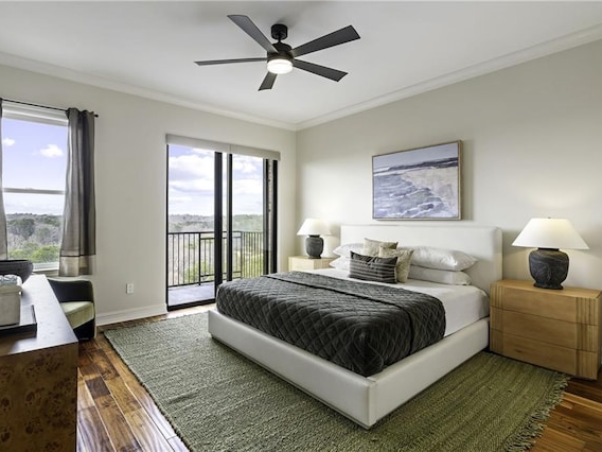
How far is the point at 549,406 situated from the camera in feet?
7.06

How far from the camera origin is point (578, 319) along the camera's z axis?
2.55 meters

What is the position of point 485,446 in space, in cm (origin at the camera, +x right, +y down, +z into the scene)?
(98, 117, 177)

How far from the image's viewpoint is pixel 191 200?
455 centimetres

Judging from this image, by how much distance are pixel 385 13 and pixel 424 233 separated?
7.31 feet

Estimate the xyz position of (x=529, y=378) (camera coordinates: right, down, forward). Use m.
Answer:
(1.73, 1.15, 2.53)

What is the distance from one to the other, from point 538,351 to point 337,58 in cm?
313

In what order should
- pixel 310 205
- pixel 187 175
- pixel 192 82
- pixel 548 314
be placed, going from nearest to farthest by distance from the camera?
pixel 548 314 → pixel 192 82 → pixel 187 175 → pixel 310 205

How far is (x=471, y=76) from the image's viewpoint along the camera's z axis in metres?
3.52

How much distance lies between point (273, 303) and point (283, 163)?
338cm

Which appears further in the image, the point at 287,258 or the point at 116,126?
the point at 287,258

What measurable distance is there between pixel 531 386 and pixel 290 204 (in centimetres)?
398

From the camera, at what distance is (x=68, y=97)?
3473mm

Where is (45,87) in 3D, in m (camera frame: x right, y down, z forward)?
(-2.64, -1.43, 3.34)

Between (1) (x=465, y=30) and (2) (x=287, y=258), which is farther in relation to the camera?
(2) (x=287, y=258)

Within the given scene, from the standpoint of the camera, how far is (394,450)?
5.66 feet

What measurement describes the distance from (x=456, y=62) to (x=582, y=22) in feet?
3.12

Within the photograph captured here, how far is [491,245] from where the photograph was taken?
10.6ft

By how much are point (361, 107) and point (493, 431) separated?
152 inches

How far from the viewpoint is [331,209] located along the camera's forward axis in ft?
16.6

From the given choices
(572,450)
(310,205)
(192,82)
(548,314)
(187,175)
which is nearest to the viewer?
(572,450)

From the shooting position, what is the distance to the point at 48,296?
1.81m

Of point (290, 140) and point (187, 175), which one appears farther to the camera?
point (290, 140)
